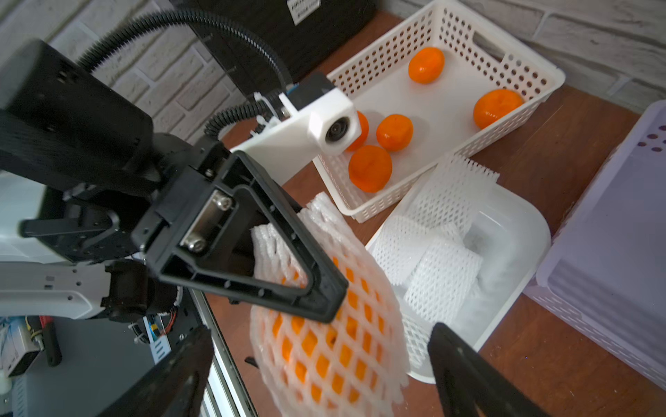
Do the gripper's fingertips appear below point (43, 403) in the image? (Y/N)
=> N.
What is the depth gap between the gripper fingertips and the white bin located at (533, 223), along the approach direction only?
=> About 18.2 cm.
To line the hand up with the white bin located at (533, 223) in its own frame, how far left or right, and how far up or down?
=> The sideways and vertical offset from the gripper's axis to the white bin located at (533, 223) is 25.4 cm right and 5.7 cm down.
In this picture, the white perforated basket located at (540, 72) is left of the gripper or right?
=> Right for the white perforated basket located at (540, 72).
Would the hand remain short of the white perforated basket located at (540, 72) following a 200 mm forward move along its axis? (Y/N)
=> Y
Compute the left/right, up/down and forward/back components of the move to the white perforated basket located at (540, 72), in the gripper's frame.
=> Shift 29.6 cm right, 9.6 cm up and 29.9 cm forward.
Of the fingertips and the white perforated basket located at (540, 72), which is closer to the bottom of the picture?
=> The fingertips are closer to the bottom edge than the white perforated basket located at (540, 72).
